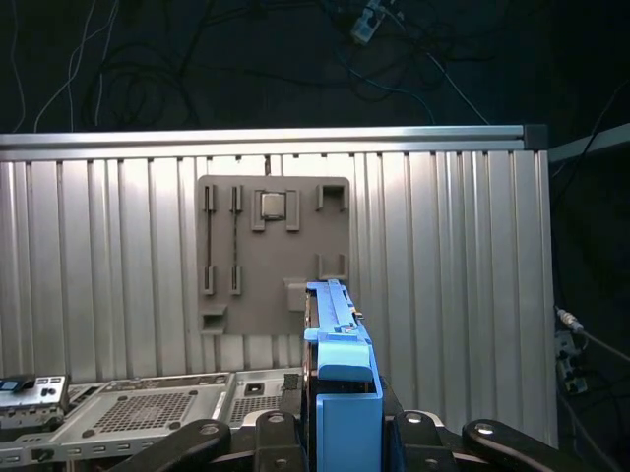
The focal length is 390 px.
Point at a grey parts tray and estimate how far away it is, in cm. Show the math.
Pixel: (274, 233)
Edge pixels: (273, 177), (273, 333)
Size in pixels = 333 − 177 = 156 px
Physical size ≈ 21.5 cm
Depth = focal length × physical size ÷ size in pixels = 390 × 21.5 ÷ 156 = 53.8 cm
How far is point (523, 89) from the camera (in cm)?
146.0
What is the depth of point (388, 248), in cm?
55.8
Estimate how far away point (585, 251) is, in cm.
147.8
